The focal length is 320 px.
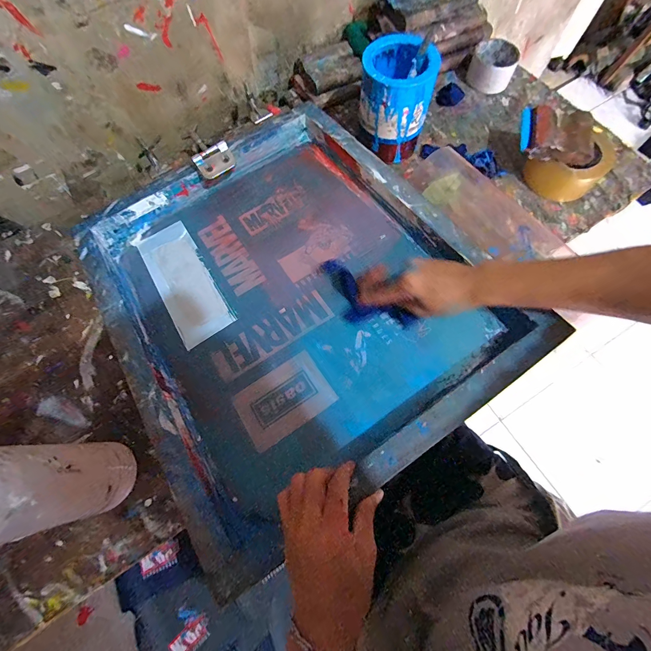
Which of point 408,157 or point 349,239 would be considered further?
point 408,157

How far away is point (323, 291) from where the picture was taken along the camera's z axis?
18.07 inches

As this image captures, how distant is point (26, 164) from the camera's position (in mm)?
518

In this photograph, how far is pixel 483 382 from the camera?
0.341 metres

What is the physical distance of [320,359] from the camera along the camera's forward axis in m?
0.414

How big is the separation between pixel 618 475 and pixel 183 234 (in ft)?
4.324

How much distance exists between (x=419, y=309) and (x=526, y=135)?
14.06 inches

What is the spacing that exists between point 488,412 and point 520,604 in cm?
87.6

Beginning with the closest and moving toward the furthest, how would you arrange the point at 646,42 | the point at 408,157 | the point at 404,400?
the point at 404,400
the point at 408,157
the point at 646,42

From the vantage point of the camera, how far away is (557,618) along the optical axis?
0.228 meters

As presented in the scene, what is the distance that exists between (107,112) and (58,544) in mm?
626

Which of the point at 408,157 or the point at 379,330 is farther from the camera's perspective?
the point at 408,157

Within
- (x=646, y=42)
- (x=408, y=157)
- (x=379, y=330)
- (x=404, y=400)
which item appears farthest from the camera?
(x=646, y=42)

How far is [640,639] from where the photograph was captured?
185mm

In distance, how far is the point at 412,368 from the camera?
40.3cm

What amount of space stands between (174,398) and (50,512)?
14.7cm

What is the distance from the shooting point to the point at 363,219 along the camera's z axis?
50.0cm

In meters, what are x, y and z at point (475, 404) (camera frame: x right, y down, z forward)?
(0.158, 0.084, 0.338)

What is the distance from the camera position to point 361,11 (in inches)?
23.82

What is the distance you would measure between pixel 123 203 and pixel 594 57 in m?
2.116

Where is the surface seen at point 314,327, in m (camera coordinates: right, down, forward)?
(-0.015, 0.003, 0.437)

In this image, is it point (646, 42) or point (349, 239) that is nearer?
point (349, 239)

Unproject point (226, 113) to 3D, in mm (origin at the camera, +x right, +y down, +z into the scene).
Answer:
(-192, -409, 618)
